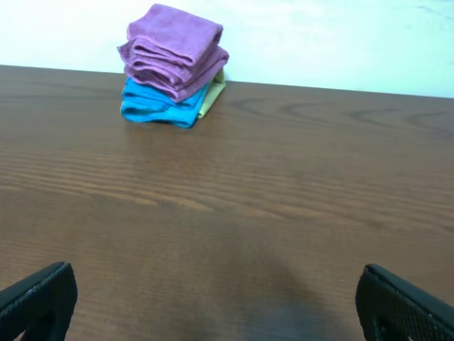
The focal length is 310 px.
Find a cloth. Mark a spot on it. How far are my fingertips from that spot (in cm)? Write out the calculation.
Where the fingertips would meet: at (211, 279), depth ≈ 9.5 cm
Cloth: at (148, 107), depth ≈ 45.3 cm
Forward = object depth − fingertip depth = 45.3 − 9.5 = 35.8 cm
Right of the fingertips ≈ -9.7 cm
Down from the fingertips ≈ -12.7 cm
Total distance = √(forward² + right² + down²) = √(35.8² + (-9.7)² + (-12.7)²) = 39.2 cm
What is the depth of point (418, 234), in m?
0.310
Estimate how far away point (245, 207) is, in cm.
33.5
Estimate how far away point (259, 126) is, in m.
0.471
